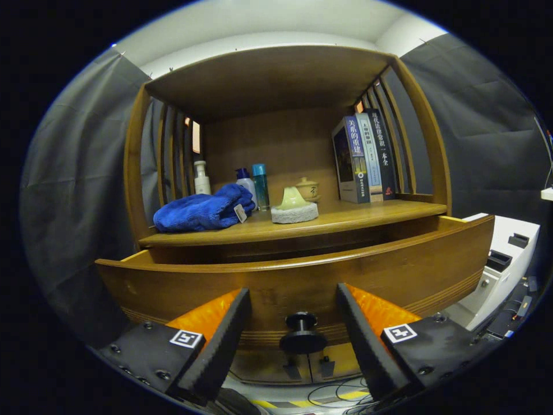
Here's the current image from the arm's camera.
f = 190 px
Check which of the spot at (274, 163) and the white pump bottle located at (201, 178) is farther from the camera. In this photo, of the spot at (274, 163) and the white pump bottle located at (201, 178), the more distant one is the spot at (274, 163).
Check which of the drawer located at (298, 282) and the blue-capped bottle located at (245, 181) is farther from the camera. In this photo, of the drawer located at (298, 282) and the blue-capped bottle located at (245, 181), the more distant one is the blue-capped bottle.
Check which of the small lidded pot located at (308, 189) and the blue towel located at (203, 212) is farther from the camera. In this photo, of the small lidded pot located at (308, 189) and the blue towel located at (203, 212), the more distant one is the small lidded pot.
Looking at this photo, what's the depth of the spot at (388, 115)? The z-distance from the camera to the spot at (388, 115) is 36.7 centimetres.
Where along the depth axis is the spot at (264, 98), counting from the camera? The spot at (264, 98) has a depth from the camera of 50.3 centimetres.
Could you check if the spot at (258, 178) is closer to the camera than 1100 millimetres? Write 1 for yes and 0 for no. 1
